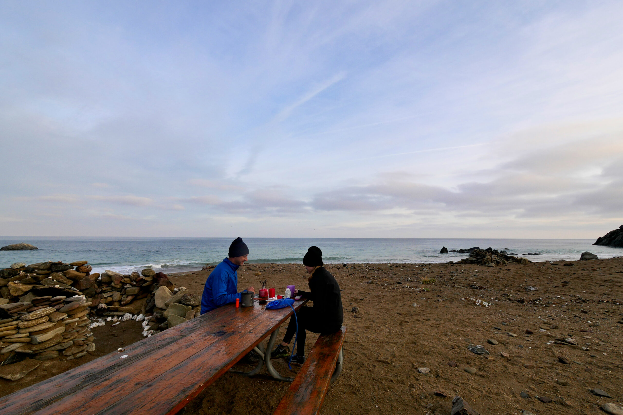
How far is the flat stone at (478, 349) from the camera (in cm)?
497.7
